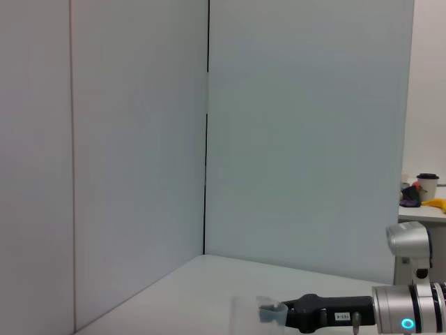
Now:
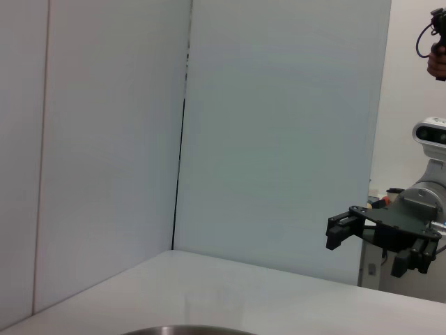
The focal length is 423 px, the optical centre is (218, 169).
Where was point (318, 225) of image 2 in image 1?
[350, 223]
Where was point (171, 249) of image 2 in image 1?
[203, 253]
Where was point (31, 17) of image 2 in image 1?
[53, 42]
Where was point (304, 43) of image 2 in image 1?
[326, 39]
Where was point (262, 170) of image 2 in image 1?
[289, 170]
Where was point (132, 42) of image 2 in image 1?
[152, 54]
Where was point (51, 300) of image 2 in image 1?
[92, 315]
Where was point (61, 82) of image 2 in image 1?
[87, 102]
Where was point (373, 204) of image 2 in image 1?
[403, 191]
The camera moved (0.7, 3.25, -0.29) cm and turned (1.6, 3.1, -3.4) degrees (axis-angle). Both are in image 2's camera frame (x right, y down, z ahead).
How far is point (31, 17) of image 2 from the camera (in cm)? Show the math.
In image 1: (53, 42)
Lens distortion: small
Without the rotation = (53, 42) rotated by (-1.6, -3.1, 3.4) degrees = (35, 42)
Disparity in y = 42 - 17 = 25 px
Pixels from centre = 42 - 169 = -127 px
Depth = (focal length × move down - pixels from centre × move ahead) / disparity = (423 × 3.25 - (-127) × (-0.29)) / 25 = (1374.75 - 36.83) / 25 = 1337.92 / 25 = 53.5 cm
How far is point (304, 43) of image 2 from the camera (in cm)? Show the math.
In image 1: (326, 39)
Lens distortion: small
Without the rotation = (326, 39) rotated by (-1.6, -3.1, 3.4) degrees = (308, 59)
Disparity in y = 59 - 43 = 16 px
Pixels from centre = 59 - 169 = -110 px
Depth = (focal length × move down - pixels from centre × move ahead) / disparity = (423 × 3.25 - (-110) × (-0.29)) / 16 = (1374.75 - 31.9) / 16 = 1342.85 / 16 = 83.9 cm
